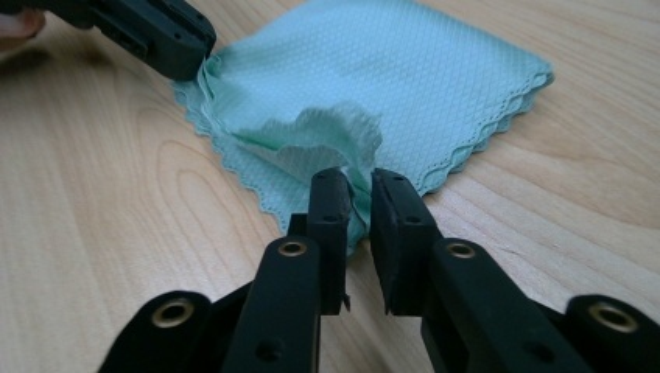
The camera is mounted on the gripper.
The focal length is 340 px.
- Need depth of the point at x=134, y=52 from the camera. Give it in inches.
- 5.6 inches.
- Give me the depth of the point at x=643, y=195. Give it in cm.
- Its depth is about 11.6 centimeters.
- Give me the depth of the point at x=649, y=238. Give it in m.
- 0.108 meters.
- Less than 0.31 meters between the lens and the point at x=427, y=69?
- yes
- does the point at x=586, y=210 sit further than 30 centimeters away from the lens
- no
